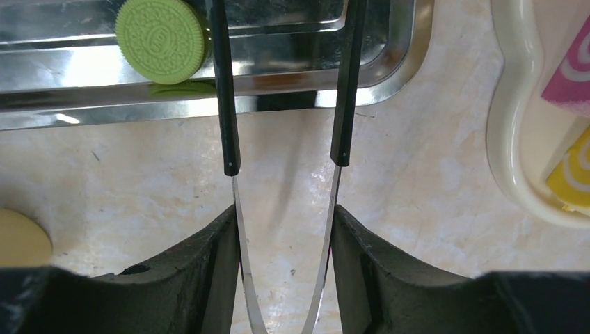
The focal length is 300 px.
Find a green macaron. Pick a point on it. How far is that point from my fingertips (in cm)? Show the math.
Where the fingertips would meet: pixel (287, 210), depth ≈ 14.9 cm
Green macaron: pixel (158, 30), depth ≈ 15.3 cm
Ahead = object depth - fingertip depth = 15.3 - 14.9 = 0.4 cm
Right of the fingertips ≈ -6.6 cm
Down from the fingertips ≈ -9.1 cm
Total distance = √(ahead² + right² + down²) = √(0.4² + (-6.6)² + (-9.1)²) = 11.2 cm
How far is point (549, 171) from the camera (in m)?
0.201
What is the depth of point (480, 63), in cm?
17.6
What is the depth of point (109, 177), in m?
0.194
